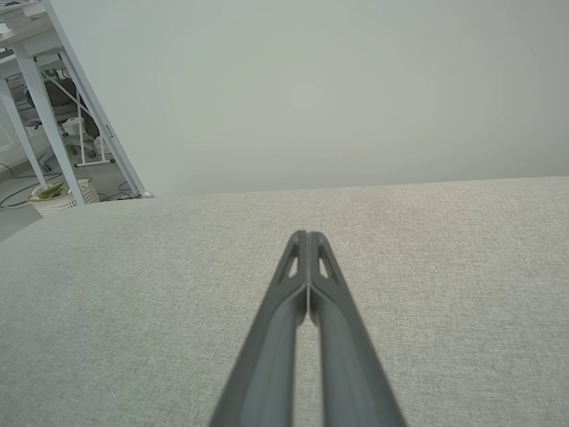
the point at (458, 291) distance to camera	234 millimetres.
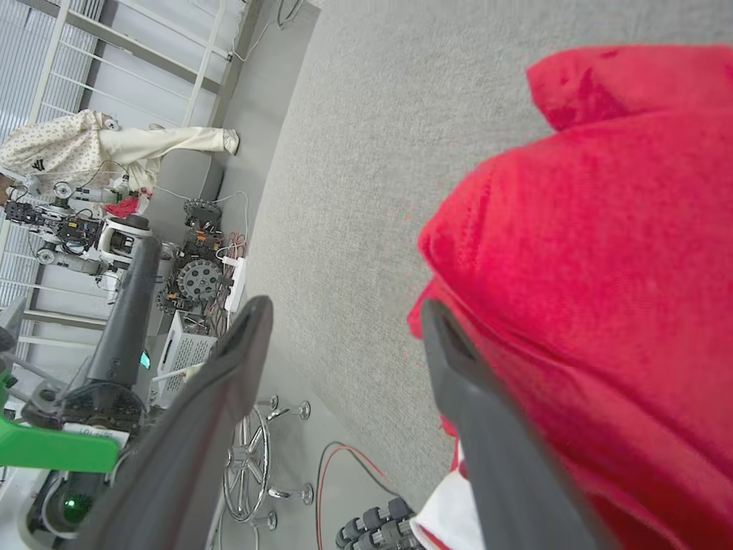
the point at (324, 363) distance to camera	290 millimetres.
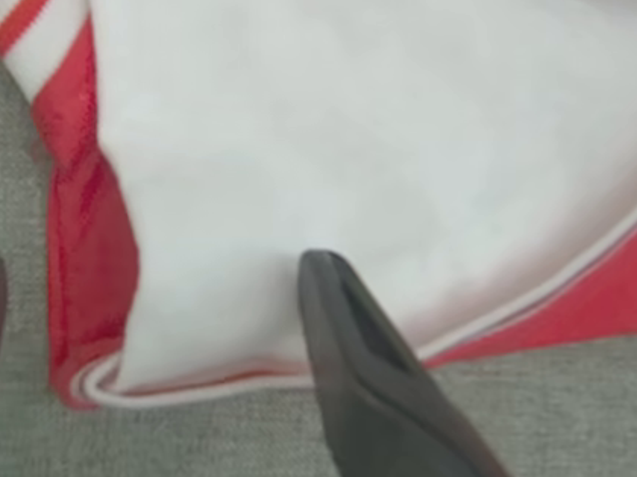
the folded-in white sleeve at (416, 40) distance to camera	140 millimetres.
